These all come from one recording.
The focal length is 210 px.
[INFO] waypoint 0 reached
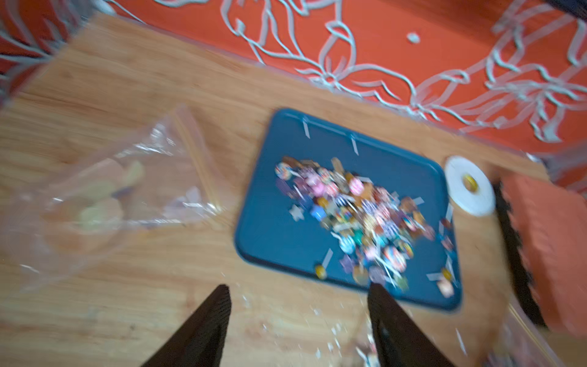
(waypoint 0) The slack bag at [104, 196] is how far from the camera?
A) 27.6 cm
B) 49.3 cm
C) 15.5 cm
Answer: A
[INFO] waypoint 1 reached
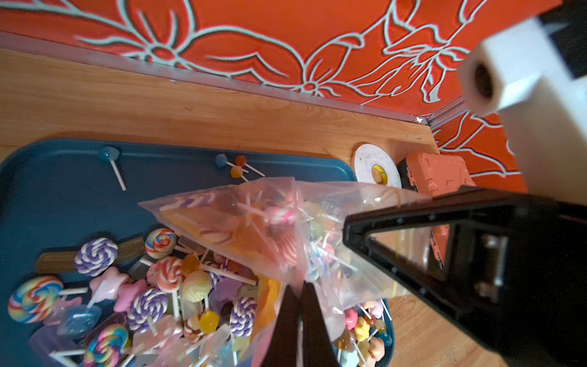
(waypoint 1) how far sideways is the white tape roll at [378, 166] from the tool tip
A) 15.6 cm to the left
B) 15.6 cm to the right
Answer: B
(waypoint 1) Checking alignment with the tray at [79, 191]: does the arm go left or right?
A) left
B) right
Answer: A
